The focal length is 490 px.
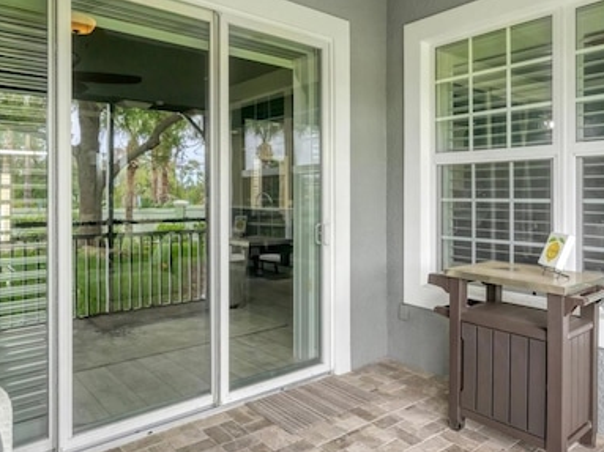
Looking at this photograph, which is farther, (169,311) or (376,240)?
(376,240)

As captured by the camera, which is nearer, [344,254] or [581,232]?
[581,232]

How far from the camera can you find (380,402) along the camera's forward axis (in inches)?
125

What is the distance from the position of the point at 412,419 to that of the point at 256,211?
1616 mm

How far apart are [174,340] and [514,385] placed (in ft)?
6.66

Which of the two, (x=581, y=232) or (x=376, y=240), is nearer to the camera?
(x=581, y=232)

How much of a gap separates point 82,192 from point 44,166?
23 cm

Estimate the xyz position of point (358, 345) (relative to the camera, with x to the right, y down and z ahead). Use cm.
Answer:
(44, 92, 380)

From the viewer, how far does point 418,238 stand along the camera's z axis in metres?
3.68

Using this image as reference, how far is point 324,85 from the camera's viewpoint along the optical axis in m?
3.52

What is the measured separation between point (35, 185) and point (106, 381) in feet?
3.95

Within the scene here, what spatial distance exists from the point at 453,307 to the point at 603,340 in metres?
0.82

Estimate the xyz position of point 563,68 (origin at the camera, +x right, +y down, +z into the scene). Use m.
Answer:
(1.56, -0.94, 2.87)

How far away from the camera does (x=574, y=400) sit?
247cm

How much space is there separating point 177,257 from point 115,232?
0.42 metres

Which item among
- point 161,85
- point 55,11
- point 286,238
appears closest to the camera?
point 55,11

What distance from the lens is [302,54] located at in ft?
11.4

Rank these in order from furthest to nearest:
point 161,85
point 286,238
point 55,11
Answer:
point 286,238, point 161,85, point 55,11

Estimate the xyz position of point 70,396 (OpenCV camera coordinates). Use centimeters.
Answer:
(-118, 86, 251)

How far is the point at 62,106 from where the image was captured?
2.40m

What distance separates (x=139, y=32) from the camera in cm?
270

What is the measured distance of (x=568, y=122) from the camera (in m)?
2.88

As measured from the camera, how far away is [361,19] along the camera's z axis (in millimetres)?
3683
